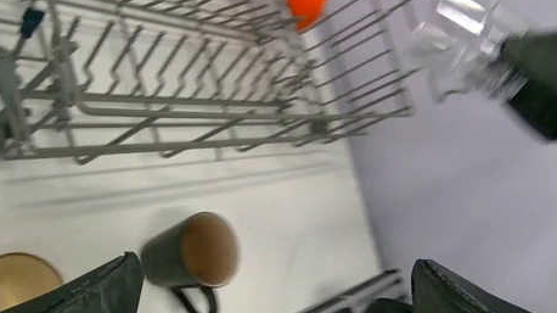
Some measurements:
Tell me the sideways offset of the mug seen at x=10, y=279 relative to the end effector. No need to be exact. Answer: From here, 8 in left.
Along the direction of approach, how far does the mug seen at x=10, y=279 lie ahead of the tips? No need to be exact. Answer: Around 4 in to go.
